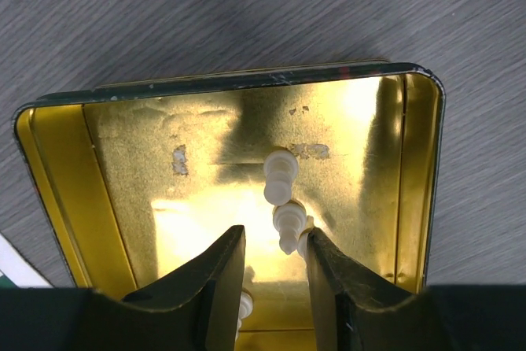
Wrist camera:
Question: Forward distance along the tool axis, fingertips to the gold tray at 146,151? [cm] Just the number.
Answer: 5.7

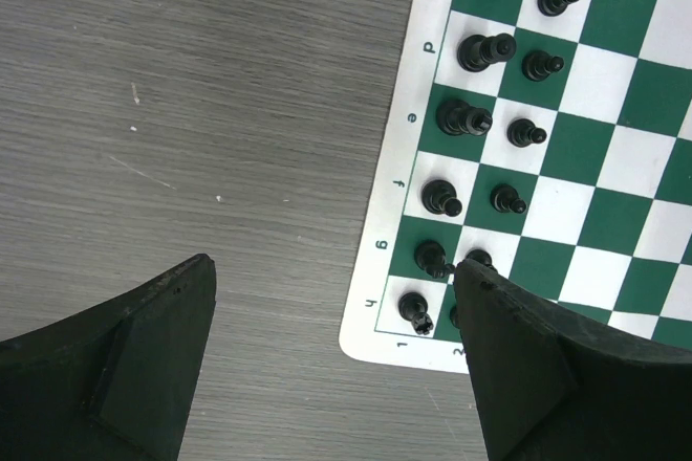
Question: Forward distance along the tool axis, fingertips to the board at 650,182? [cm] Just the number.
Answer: 10.3

